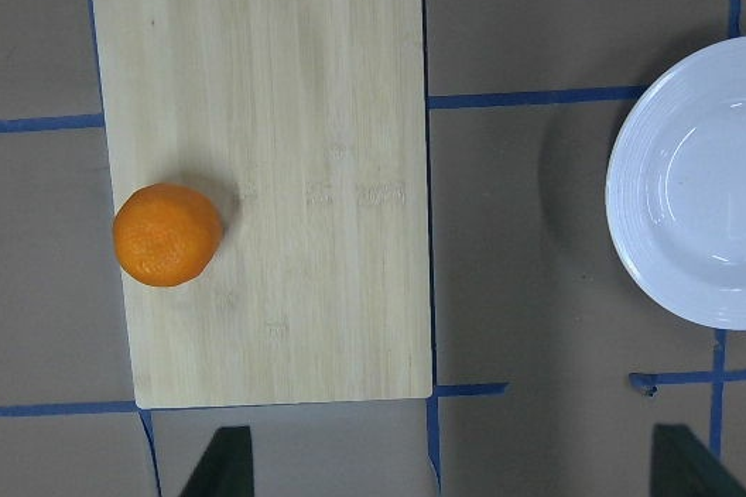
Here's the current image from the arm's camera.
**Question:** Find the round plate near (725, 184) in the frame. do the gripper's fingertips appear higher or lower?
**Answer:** lower

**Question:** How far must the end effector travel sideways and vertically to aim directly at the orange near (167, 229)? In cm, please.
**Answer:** 16.8 left; 1.1 up

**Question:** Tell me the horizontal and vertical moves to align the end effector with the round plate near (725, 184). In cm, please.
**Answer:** 24.7 right; 3.5 up

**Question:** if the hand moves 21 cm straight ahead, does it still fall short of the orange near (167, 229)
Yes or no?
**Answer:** yes

